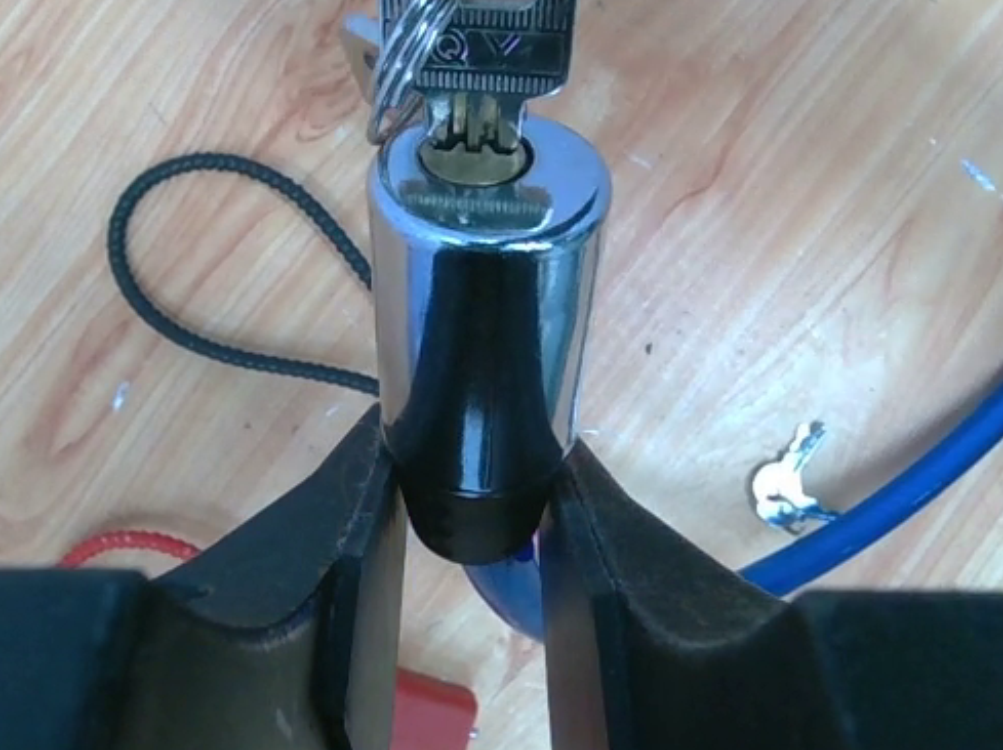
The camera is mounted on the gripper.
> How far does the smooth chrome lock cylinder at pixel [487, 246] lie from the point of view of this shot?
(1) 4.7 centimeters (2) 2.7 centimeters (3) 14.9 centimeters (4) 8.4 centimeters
4
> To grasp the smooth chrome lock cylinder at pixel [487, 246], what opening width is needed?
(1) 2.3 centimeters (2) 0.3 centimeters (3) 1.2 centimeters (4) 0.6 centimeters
1
